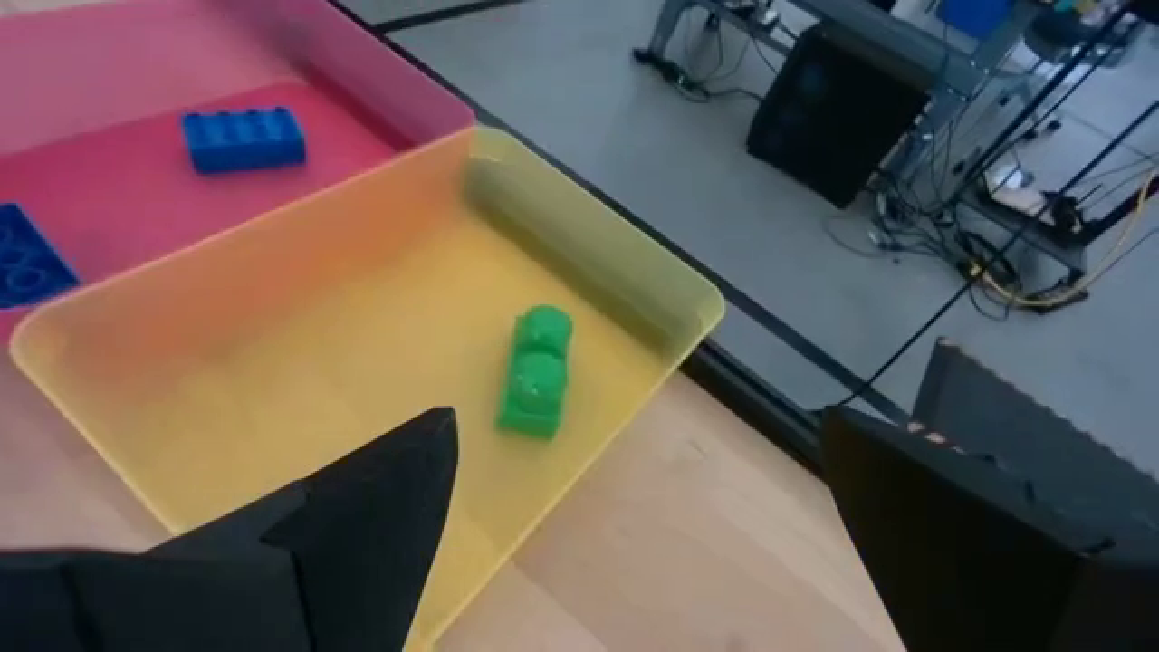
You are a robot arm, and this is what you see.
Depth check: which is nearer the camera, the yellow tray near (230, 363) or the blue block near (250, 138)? The yellow tray
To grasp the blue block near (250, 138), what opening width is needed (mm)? 36 mm
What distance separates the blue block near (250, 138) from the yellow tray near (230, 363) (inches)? 5.9 in
